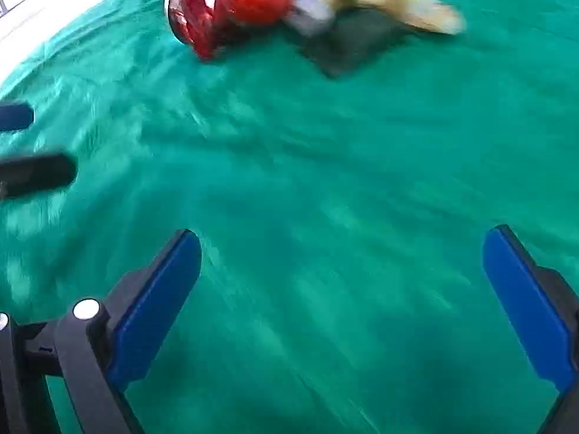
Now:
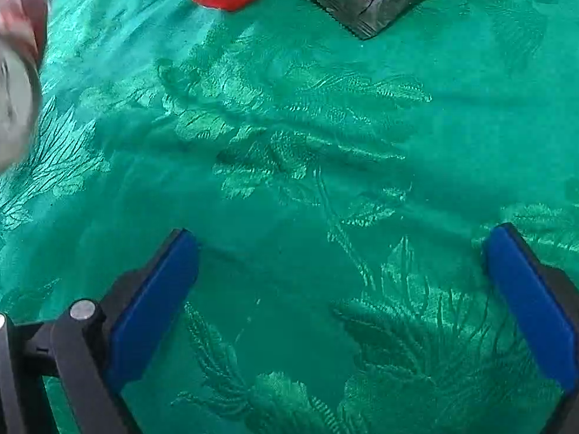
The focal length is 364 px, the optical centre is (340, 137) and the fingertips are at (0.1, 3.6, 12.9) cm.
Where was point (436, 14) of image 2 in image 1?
[392, 62]
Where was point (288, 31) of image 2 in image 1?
[282, 75]
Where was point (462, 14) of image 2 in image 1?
[412, 62]
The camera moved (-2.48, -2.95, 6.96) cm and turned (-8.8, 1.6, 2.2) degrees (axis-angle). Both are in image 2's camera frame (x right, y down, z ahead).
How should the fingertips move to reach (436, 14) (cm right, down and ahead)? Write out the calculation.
In image 1: (392, 62)
Lens distortion: too large to triangulate
Estimated depth ≈ 18.5 cm
Right of the camera ≈ 5.2 cm
Down from the camera ≈ -6.7 cm
From the fingertips = (right, down, depth) - fingertips = (5.2, -6.7, 18.5) - (0.1, 3.6, 12.9) = (5.1, -10.3, 5.6) cm
Would the fingertips close on that exact spot? no
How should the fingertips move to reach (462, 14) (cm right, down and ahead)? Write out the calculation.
In image 1: (412, 62)
Lens distortion: too large to triangulate
Estimated depth ≈ 18.5 cm
Right of the camera ≈ 6.8 cm
Down from the camera ≈ -6.8 cm
From the fingertips = (right, down, depth) - fingertips = (6.8, -6.8, 18.5) - (0.1, 3.6, 12.9) = (6.7, -10.4, 5.6) cm
Would the fingertips close on that exact spot? no
